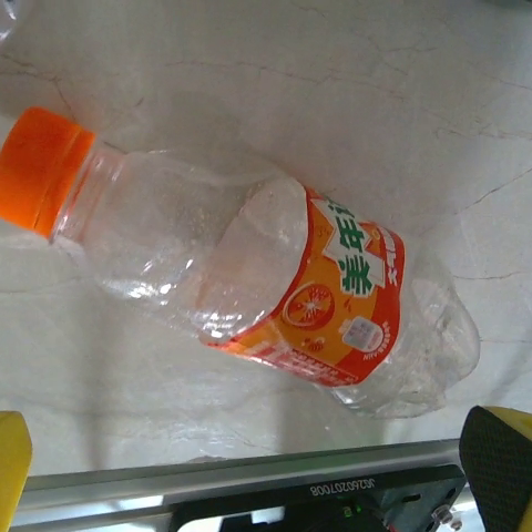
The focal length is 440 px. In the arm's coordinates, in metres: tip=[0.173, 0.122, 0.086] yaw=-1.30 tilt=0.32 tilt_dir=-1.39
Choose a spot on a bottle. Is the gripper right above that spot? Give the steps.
Bottle: pixel (244, 283)
Going straight down, the gripper lands at: (209, 347)
Offset right in the picture ≈ 0.007 m
Offset up in the picture ≈ 0.023 m
Picture right, in the arm's axes = (cos(yaw), sin(yaw)) = (cos(-1.30), sin(-1.30)) = (0.267, -0.964)
Picture up, in the arm's axes = (-sin(yaw), cos(yaw)) = (0.964, 0.267)
Move = offset right × picture right + offset up × picture up = 0.007 × (0.267, -0.964) + 0.023 × (0.964, 0.267) = (0.024, -0.001) m
New position = tip + move = (0.173, 0.122) + (0.024, -0.001) = (0.197, 0.121) m
Distance to move = √(0.024² + (-0.001)²) = 0.024 m
Lined up (within 0.02 m)? 0.024 ≥ 0.02, so no
